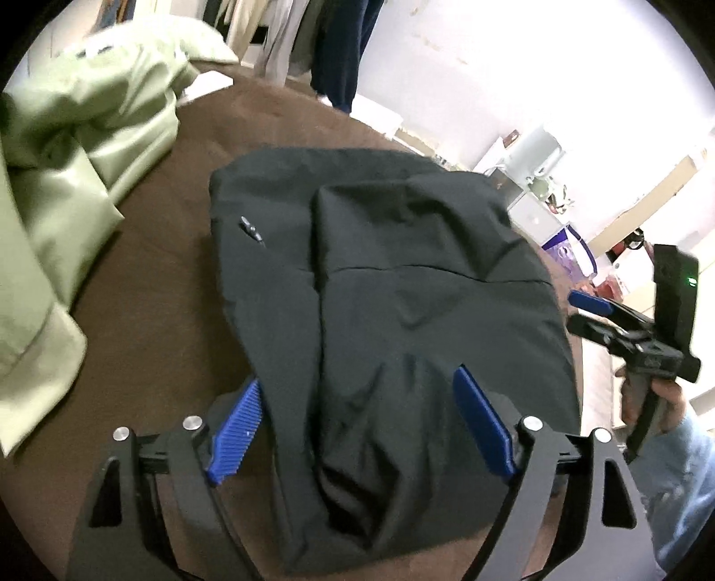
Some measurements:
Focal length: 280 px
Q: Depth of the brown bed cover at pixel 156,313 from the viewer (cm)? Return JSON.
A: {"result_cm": 18.7}
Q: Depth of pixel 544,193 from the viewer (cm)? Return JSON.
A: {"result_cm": 86.2}
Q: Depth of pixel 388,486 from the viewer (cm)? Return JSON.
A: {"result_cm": 11.1}
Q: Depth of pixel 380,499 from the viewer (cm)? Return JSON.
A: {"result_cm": 11.0}
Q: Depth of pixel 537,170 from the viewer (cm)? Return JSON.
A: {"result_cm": 79.7}
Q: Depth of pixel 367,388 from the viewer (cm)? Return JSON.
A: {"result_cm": 13.8}
